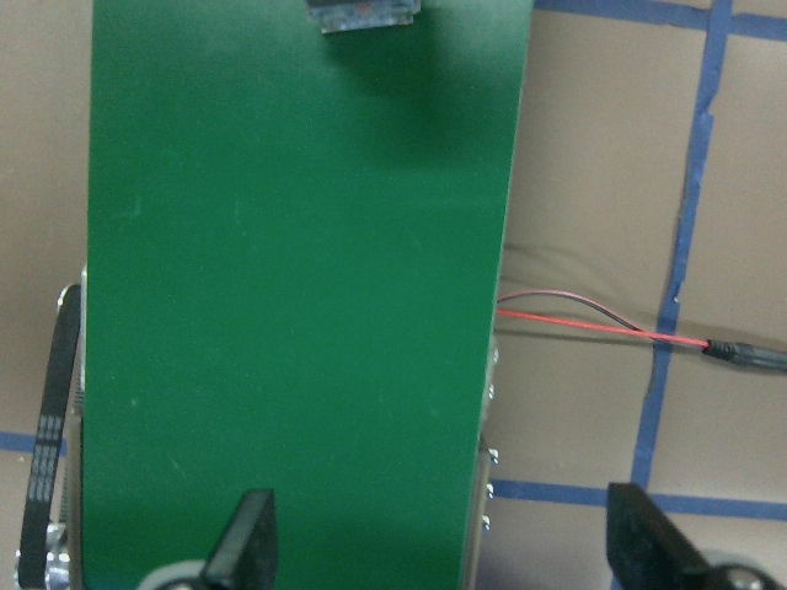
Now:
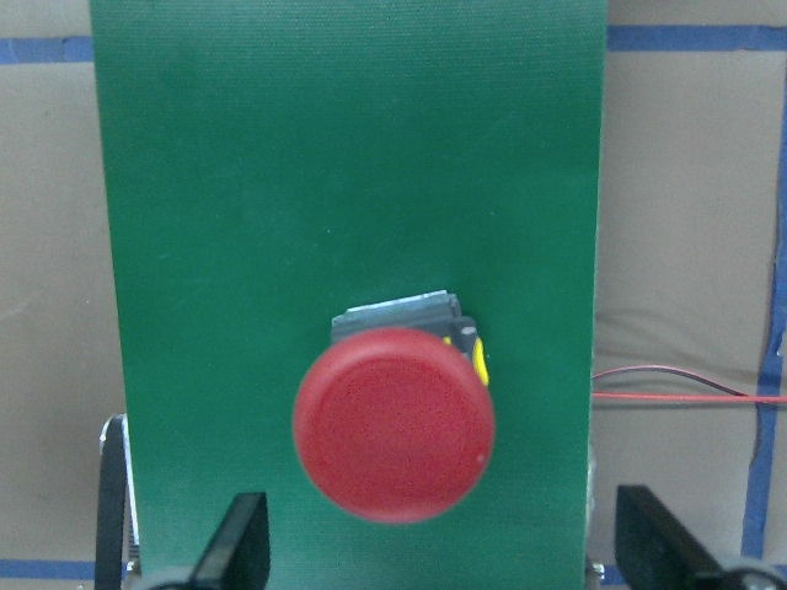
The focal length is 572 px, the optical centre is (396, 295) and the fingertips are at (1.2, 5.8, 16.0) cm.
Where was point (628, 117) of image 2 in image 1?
[563, 71]
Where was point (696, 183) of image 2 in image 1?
[617, 138]
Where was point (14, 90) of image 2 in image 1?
out of view
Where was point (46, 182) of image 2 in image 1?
[31, 68]
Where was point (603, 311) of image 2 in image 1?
[526, 246]
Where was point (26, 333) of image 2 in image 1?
out of view
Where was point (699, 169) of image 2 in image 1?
[620, 125]
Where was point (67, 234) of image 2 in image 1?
[47, 118]
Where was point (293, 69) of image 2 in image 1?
out of view
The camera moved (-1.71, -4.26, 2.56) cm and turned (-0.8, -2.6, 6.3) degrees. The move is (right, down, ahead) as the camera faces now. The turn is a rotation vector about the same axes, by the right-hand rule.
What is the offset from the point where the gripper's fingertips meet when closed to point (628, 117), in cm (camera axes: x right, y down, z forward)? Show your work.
In image 1: (563, 71)
Lens distortion: small
Corrected for the turn = (563, 71) rotated by (0.8, 2.6, -6.3) degrees = (566, 40)
Disparity in y = 40 - 117 = -77 px
Pixels from centre = 40 - 295 = -255 px
Depth = (focal length * move down - pixels from centre * move ahead) / disparity = (572 * (-4.26) - (-255) * 2.56) / (-77) = (-2436.72 - (-652.8)) / (-77) = -1783.92 / (-77) = 23.2 cm
Right of the camera = (x - centre x) * depth / focal length = (628 - 396) * 23.2 / 572 = 9.4 cm
Down from the camera = (y - centre y) * depth / focal length = (117 - 295) * 23.2 / 572 = -7.2 cm
Offset = (right, down, depth) - fingertips = (9.4, -7.2, 23.2) - (1.2, 5.8, 16.0) = (8.2, -13.0, 7.2) cm
Between the fingers? no
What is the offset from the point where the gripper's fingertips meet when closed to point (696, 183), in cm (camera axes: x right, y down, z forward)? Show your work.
In image 1: (617, 138)
Lens distortion: small
Corrected for the turn = (617, 138) rotated by (0.8, 2.6, -6.3) degrees = (629, 101)
Disparity in y = 101 - 183 = -82 px
Pixels from centre = 101 - 295 = -194 px
Depth = (focal length * move down - pixels from centre * move ahead) / disparity = (572 * (-4.26) - (-194) * 2.56) / (-82) = (-2436.72 - (-496.64)) / (-82) = -1940.08 / (-82) = 23.7 cm
Right of the camera = (x - centre x) * depth / focal length = (696 - 396) * 23.7 / 572 = 12.4 cm
Down from the camera = (y - centre y) * depth / focal length = (183 - 295) * 23.7 / 572 = -4.6 cm
Offset = (right, down, depth) - fingertips = (12.4, -4.6, 23.7) - (1.2, 5.8, 16.0) = (11.2, -10.4, 7.7) cm
Between the fingers? no
